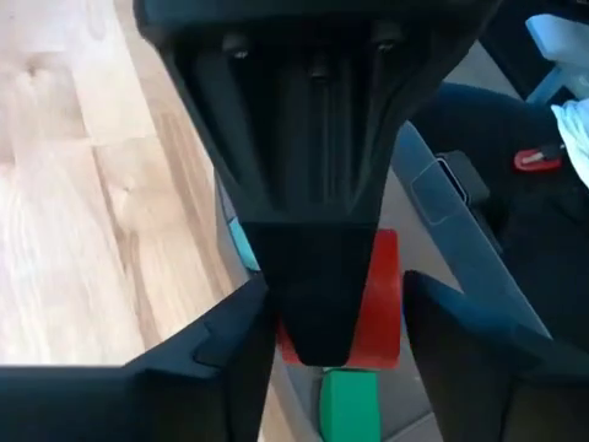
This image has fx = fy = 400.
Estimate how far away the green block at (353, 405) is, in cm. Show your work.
True span ≈ 3.4 cm
Edges: (319, 405), (378, 405)
Span in pixels = 378 - 319 = 59 px
Distance = focal length × true span / span in pixels = 400 × 3.4 / 59 = 23.1 cm
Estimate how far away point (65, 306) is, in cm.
23.0
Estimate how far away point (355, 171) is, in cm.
6.9
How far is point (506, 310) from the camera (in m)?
0.241
